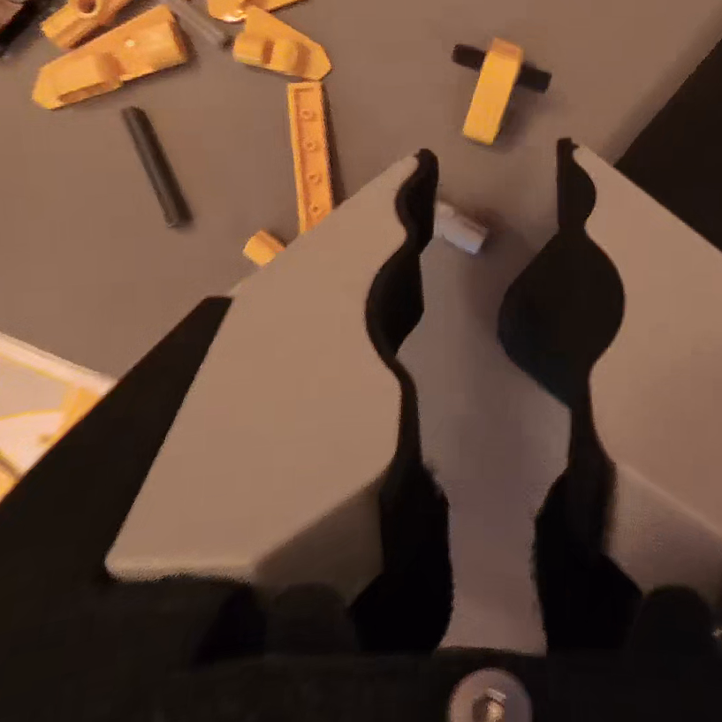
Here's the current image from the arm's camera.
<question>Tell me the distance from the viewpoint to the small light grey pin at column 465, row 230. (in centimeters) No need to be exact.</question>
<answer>About 17 cm.</answer>
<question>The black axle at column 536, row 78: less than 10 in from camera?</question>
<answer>Yes.</answer>
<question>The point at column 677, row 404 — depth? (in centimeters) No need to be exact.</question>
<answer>About 8 cm.</answer>
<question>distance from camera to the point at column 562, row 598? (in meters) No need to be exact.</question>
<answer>About 0.20 m.</answer>
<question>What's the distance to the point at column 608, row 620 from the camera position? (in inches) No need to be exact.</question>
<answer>About 8 in.</answer>
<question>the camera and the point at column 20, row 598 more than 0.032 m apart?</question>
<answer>Yes.</answer>
